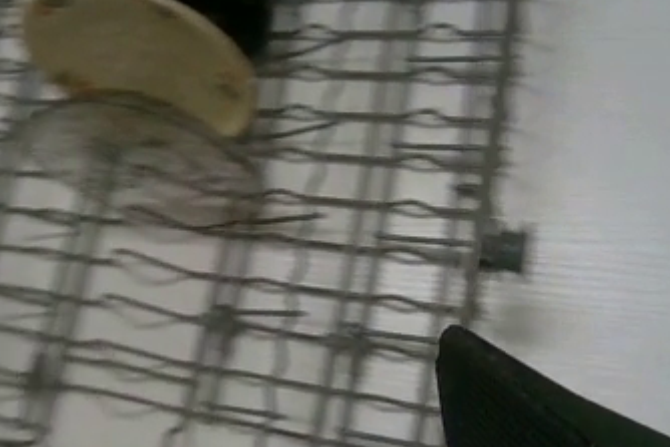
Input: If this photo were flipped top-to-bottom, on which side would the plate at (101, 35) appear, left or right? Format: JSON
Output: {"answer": "left"}
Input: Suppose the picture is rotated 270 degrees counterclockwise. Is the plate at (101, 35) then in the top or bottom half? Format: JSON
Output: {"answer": "top"}
